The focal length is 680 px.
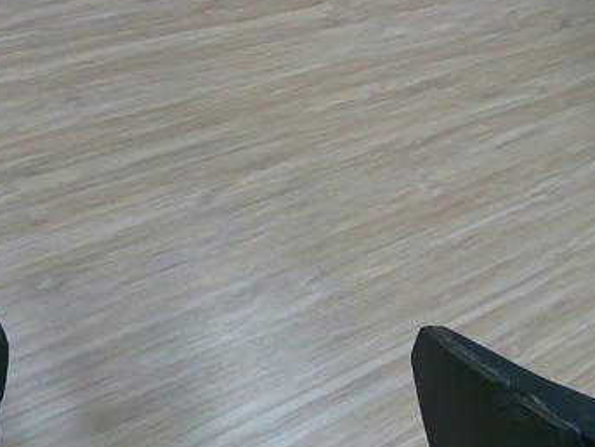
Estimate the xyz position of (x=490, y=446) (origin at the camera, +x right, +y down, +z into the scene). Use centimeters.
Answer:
(3.1, 3.7, 11.3)

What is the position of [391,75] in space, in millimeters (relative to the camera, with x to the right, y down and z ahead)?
(41, -66, 315)

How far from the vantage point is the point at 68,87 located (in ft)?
0.80

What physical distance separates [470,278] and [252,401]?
0.386 feet

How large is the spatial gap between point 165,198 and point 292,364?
0.08 meters

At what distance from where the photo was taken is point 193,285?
0.813 feet

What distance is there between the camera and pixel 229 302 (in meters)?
0.25

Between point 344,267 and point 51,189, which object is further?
point 344,267

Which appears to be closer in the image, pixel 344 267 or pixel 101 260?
pixel 101 260

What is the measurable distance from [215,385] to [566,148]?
22.0cm

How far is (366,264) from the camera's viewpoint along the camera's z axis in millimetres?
285

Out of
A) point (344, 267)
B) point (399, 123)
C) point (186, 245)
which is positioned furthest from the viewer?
point (399, 123)

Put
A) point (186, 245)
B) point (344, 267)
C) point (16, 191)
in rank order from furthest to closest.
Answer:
point (344, 267), point (186, 245), point (16, 191)

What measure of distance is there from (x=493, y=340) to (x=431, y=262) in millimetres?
45

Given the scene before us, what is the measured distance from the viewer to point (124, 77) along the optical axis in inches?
10.02

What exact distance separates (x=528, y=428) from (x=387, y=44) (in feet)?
0.80

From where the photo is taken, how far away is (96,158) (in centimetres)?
24.2

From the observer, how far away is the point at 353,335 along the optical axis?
10.78 inches

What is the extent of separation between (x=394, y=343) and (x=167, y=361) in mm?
97

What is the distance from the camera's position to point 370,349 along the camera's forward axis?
0.906 ft

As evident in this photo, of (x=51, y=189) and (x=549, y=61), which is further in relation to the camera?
(x=549, y=61)

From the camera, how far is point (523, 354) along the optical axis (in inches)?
12.28

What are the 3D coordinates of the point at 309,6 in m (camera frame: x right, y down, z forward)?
(0.005, -0.095, 0.303)
